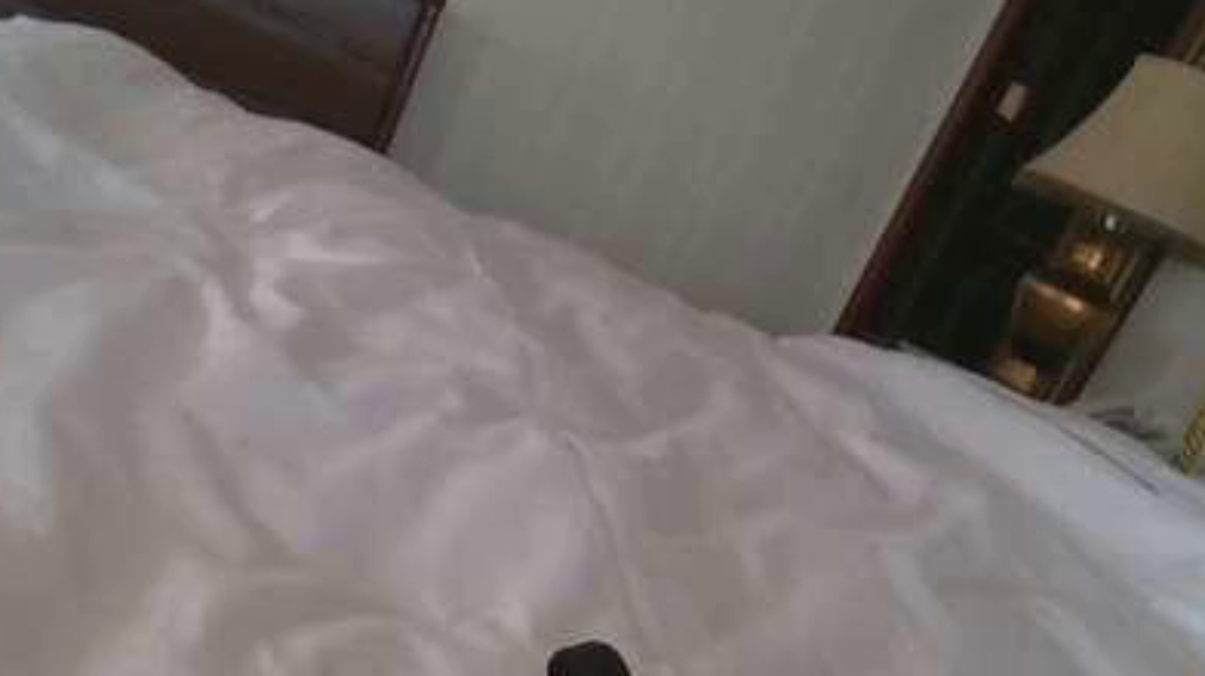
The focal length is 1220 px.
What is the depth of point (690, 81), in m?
3.459
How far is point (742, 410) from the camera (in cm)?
102.7
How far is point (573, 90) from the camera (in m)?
3.406
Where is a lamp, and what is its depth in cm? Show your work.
Location: (1148, 158)
Endpoints: (1110, 230), (1170, 59)
Span in pixels = √((1170 - 1110)² + (230 - 59)²) = 181 px
Actual span ≈ 33.9 cm
Distance = focal length · actual span / span in pixels = 1220 · 33.9 / 181 = 228.5 cm
